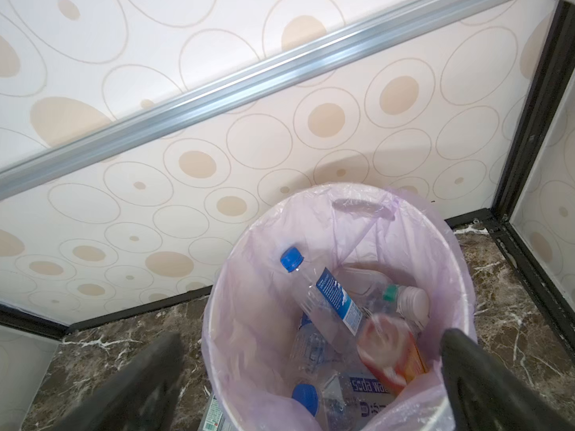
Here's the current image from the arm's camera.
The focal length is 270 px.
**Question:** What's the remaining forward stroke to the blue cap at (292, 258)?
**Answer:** 24.8 cm

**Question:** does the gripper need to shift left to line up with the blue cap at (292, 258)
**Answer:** yes

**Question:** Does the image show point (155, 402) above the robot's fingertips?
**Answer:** no

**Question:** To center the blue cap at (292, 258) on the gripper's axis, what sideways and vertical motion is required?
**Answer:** 2.4 cm left / 17.0 cm down

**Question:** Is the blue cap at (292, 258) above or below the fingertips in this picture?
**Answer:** above

